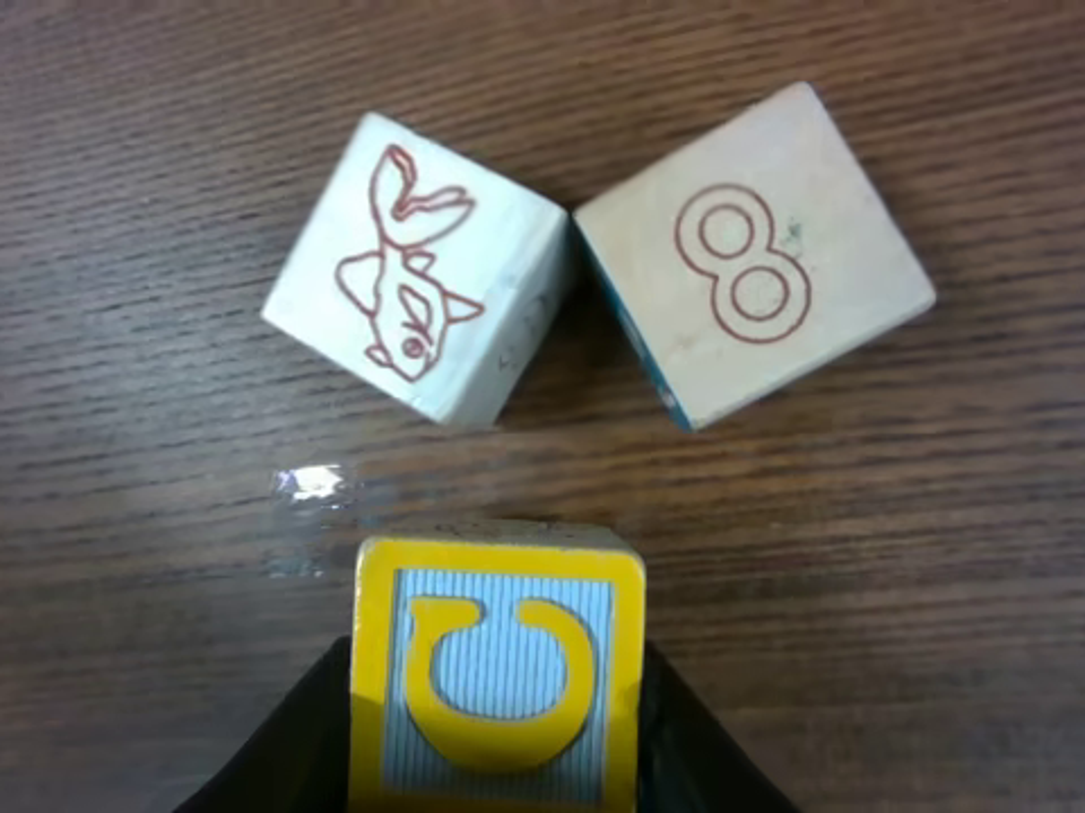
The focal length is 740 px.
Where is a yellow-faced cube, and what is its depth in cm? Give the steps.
Position in the image: (498, 601)
Edges: (353, 666), (640, 666)
Size in pixels = 640 - 353 = 287 px
Actual size: about 2.8 cm
Distance = focal length * actual size / size in pixels = 740 * 2.8 / 287 = 7.2 cm
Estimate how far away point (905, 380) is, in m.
0.11
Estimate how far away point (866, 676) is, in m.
0.11
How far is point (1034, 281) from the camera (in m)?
0.10
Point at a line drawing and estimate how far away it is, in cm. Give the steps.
Position in the image: (389, 283)
Edges: (379, 364), (450, 186)
Size in pixels = sqrt((450 - 379)^2 + (364 - 186)^2) = 192 px
Actual size: about 2.4 cm
Distance = focal length * actual size / size in pixels = 740 * 2.4 / 192 = 9.2 cm
